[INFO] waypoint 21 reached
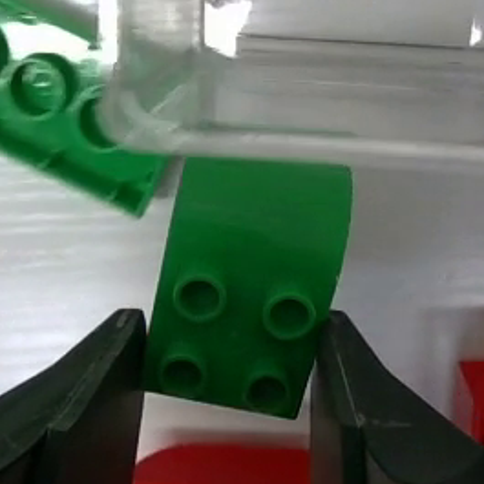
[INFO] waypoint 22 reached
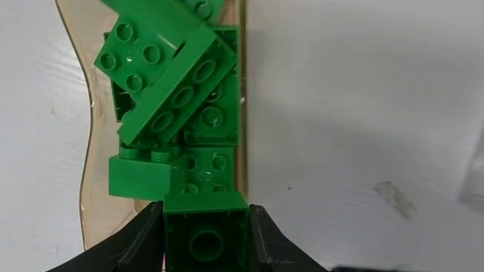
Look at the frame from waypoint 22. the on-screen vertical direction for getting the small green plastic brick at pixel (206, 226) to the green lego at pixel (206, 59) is up
